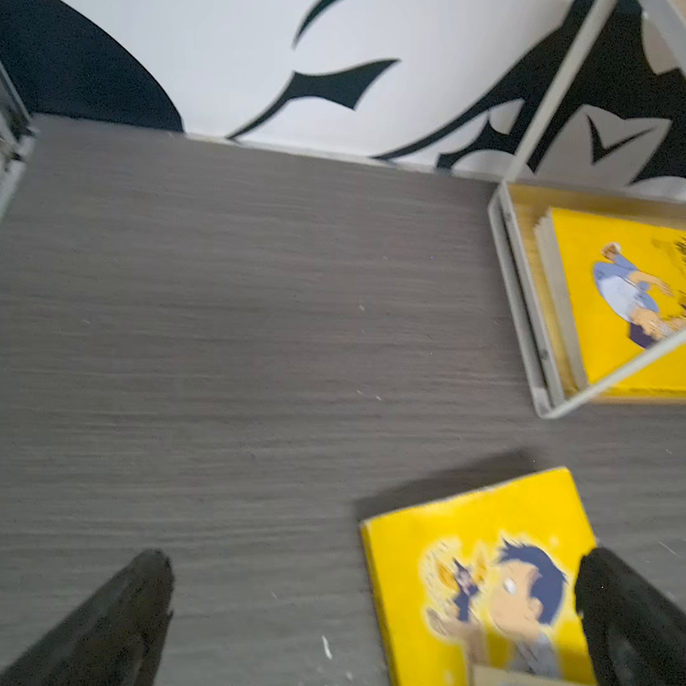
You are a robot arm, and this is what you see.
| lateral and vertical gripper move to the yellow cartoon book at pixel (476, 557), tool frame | right: 68 millimeters; down: 150 millimeters |
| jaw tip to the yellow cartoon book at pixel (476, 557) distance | 202 millimeters |
